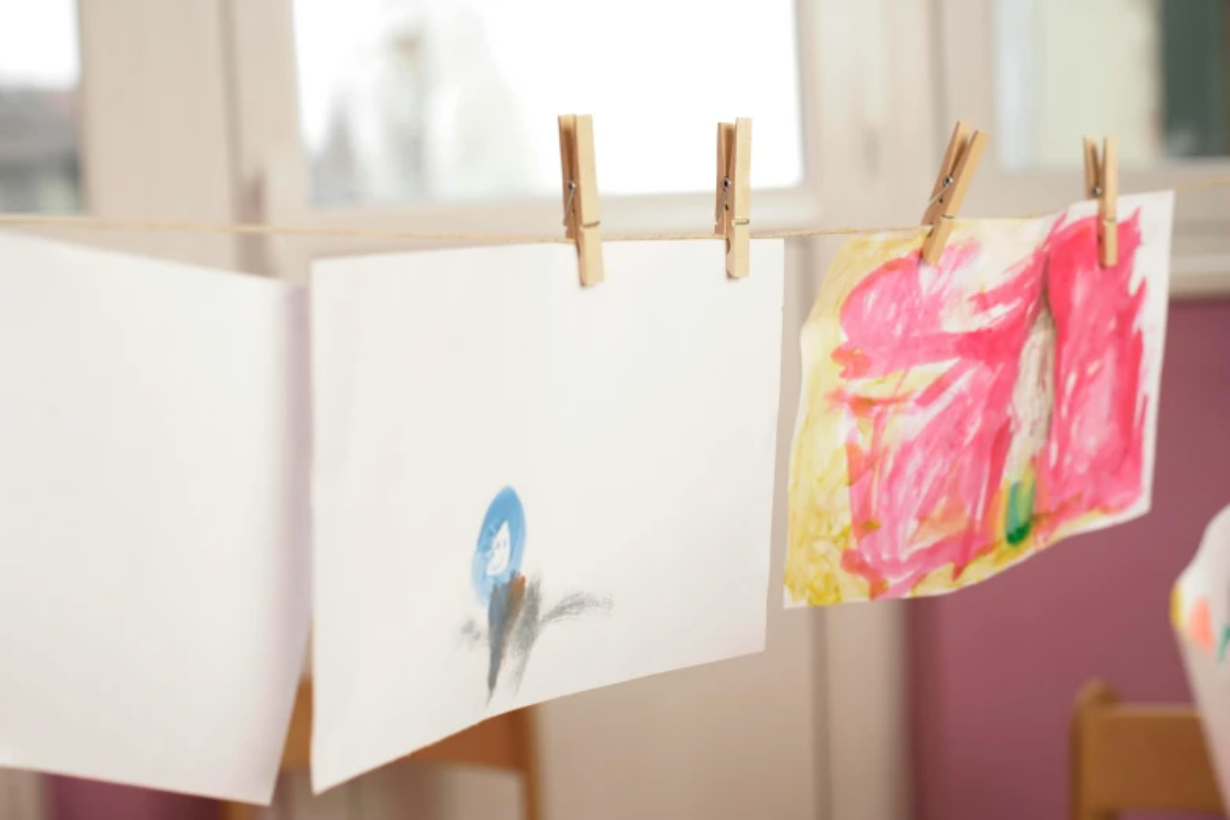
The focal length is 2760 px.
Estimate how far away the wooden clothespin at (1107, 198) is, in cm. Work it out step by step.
Opposite edges: (1104, 138), (1110, 267)
Actual size ≈ 6.7 cm
Size in the image = sqrt((1110 - 1104)^2 + (267 - 138)^2) = 129 px
Depth = focal length * actual size / size in the image = 2760 * 6.7 / 129 = 143.3 cm
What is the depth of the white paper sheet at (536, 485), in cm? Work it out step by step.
Opposite edges: (323, 260), (323, 792)
Actual size ≈ 24.4 cm
Size in the image = 792 - 260 = 532 px
Depth = focal length * actual size / size in the image = 2760 * 24.4 / 532 = 126.6 cm
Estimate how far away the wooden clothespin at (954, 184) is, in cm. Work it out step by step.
Opposite edges: (975, 130), (924, 261)
Actual size ≈ 6.9 cm
Size in the image = sqrt((975 - 924)^2 + (261 - 130)^2) = 141 px
Depth = focal length * actual size / size in the image = 2760 * 6.9 / 141 = 135.1 cm
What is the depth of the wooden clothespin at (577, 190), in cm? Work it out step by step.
Opposite edges: (574, 114), (586, 287)
Actual size ≈ 7.9 cm
Size in the image = sqrt((586 - 574)^2 + (287 - 114)^2) = 173 px
Depth = focal length * actual size / size in the image = 2760 * 7.9 / 173 = 126.0 cm
